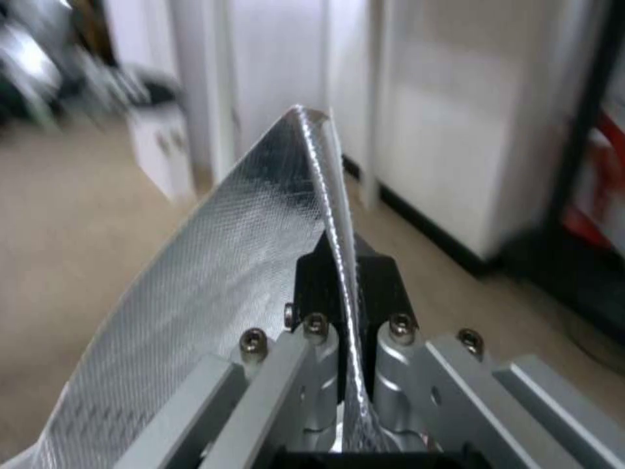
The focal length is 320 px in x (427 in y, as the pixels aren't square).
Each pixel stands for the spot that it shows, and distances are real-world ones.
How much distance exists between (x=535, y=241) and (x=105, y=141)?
167.9 centimetres

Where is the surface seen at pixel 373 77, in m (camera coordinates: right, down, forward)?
(0.189, -0.377, 0.993)

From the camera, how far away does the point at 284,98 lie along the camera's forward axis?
132.6 centimetres

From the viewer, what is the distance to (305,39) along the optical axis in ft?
4.187

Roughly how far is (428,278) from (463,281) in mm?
94

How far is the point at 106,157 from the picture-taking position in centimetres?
130.4

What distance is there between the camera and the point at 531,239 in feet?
2.750

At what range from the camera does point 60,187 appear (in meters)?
1.127

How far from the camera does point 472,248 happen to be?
86.1cm

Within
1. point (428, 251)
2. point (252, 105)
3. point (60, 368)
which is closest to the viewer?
point (60, 368)

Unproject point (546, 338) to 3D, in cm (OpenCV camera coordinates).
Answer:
(52.5, 17.2, 70.4)

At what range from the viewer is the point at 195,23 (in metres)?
1.122

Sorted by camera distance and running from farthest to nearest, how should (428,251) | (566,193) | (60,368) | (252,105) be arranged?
(252,105)
(428,251)
(566,193)
(60,368)

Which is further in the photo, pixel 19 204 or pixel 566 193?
pixel 19 204

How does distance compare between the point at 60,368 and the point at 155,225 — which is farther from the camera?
the point at 155,225

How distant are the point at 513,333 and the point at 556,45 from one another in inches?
19.40

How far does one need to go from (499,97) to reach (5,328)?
1.172 m

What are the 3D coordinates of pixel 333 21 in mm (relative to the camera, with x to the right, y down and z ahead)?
(78, -626, 1219)

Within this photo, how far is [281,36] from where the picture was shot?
1231 millimetres

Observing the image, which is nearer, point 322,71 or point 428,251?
point 428,251

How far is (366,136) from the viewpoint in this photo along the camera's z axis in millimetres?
1069

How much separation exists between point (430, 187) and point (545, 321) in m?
0.393

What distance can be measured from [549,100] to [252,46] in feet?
3.170
